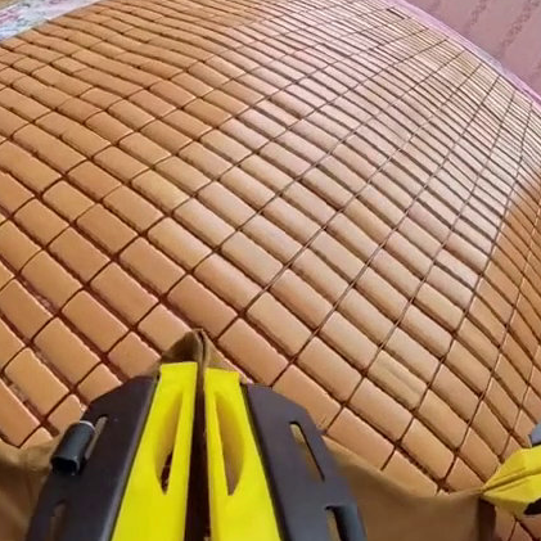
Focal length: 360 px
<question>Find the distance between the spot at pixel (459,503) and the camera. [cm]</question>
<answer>Roughly 18.7 cm</answer>
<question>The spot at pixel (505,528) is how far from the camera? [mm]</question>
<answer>Roughly 190 mm</answer>
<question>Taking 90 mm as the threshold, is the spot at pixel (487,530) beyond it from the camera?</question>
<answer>Yes</answer>
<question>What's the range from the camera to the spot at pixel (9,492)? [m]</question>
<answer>Roughly 0.132 m</answer>
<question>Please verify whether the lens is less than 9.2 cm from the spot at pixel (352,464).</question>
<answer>No</answer>
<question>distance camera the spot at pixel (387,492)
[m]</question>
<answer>Roughly 0.179 m</answer>
